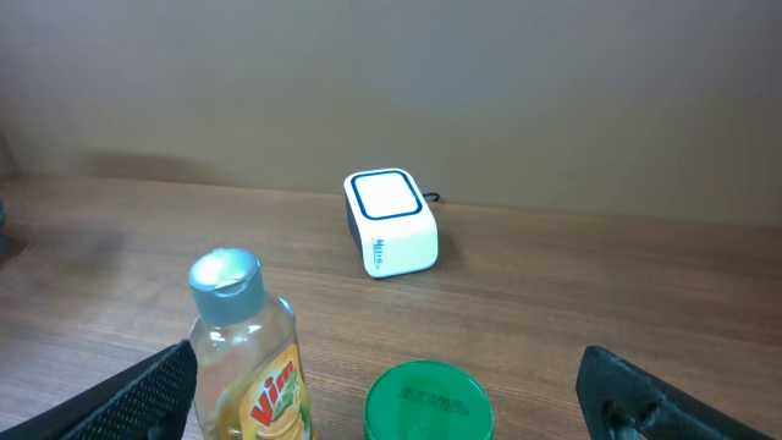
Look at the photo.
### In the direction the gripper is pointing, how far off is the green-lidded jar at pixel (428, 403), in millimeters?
Approximately 74 mm

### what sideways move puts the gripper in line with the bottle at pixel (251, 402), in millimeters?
Left: 67 mm

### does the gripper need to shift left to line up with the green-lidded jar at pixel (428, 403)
No

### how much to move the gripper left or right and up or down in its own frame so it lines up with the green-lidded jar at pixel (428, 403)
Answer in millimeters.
Right: 21 mm and down: 100 mm

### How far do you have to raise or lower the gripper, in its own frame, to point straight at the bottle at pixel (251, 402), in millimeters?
Down: 90 mm

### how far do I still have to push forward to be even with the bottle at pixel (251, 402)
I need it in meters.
Approximately 0.065 m

